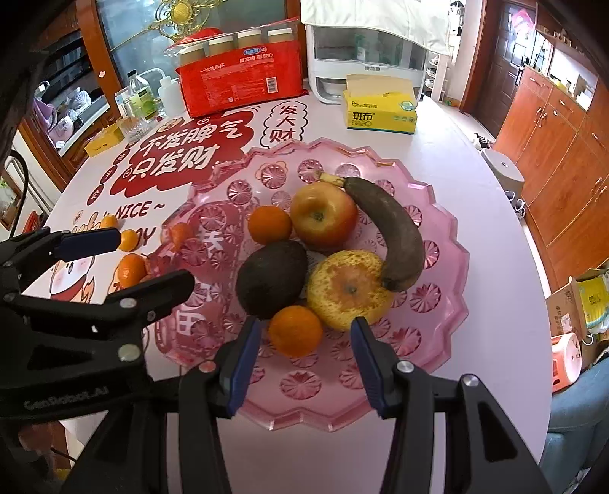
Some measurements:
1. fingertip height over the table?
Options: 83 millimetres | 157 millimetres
83 millimetres
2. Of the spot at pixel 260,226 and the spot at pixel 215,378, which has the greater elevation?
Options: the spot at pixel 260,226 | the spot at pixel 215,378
the spot at pixel 215,378
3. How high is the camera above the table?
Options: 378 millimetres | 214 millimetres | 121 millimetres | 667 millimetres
214 millimetres
